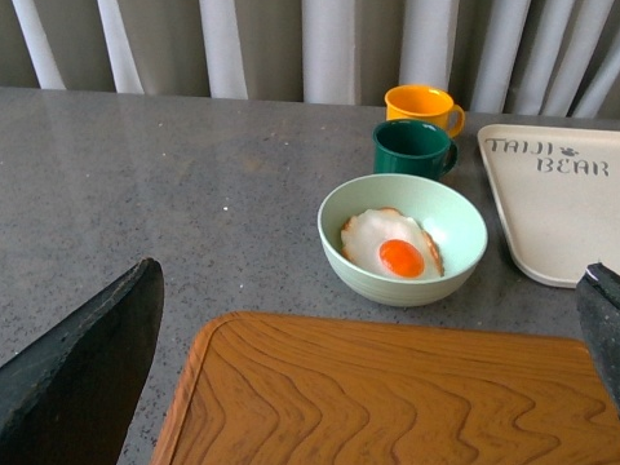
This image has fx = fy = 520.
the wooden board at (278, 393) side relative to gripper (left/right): left
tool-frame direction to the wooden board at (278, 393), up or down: down
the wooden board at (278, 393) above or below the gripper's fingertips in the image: below
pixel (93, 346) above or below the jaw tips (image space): below
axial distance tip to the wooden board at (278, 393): 128 millimetres
